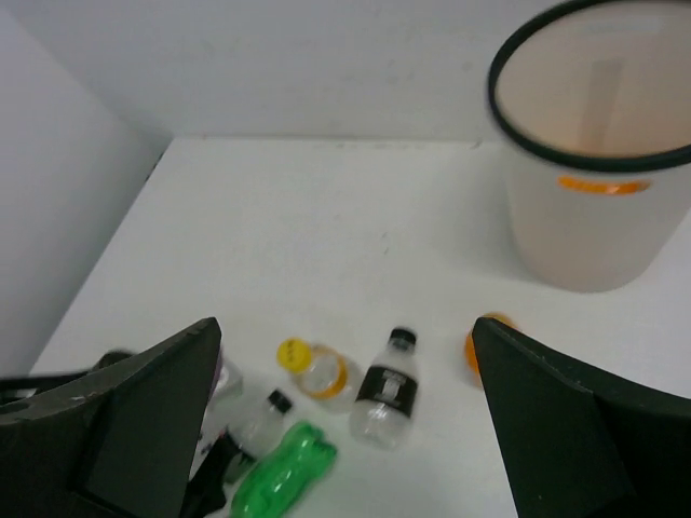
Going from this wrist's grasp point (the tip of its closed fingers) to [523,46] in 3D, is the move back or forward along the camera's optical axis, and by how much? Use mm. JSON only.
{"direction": "forward", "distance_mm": 228}

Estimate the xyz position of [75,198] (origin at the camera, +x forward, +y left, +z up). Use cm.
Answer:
(84.3, 55.3, 12.8)

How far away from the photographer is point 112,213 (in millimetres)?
919

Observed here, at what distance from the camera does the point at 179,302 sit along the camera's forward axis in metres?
0.682

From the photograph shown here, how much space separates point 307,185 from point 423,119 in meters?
0.217

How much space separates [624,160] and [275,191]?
1.811 ft

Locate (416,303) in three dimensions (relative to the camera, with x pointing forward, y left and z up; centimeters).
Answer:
(54.9, -8.4, -5.4)

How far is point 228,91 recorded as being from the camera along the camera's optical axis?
2.399 feet

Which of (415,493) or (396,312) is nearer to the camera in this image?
(415,493)

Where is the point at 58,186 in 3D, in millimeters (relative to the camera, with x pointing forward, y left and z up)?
(814, 566, 147)

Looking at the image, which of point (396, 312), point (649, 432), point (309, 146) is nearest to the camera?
point (649, 432)

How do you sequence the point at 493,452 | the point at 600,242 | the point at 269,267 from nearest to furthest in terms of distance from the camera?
the point at 600,242 < the point at 493,452 < the point at 269,267

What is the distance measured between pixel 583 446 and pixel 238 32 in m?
0.681

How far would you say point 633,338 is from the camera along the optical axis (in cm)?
44.8

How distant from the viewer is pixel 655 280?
46.9 cm

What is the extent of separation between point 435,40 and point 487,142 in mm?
181

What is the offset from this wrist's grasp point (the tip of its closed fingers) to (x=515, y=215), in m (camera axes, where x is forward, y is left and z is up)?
(0.306, -0.179, 0.073)

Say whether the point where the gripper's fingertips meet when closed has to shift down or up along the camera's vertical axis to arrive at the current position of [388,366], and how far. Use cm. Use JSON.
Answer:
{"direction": "down", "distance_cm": 9.1}

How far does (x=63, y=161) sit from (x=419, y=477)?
846mm

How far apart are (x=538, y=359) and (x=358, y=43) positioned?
0.558 metres

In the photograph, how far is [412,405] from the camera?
0.466 meters

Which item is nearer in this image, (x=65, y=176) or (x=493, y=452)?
(x=493, y=452)

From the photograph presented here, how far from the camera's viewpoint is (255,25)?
0.592 metres

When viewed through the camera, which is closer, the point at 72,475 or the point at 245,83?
the point at 72,475

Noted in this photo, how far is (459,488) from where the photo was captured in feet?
1.420

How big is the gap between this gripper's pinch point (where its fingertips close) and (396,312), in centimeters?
41.0

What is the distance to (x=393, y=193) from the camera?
0.649 metres
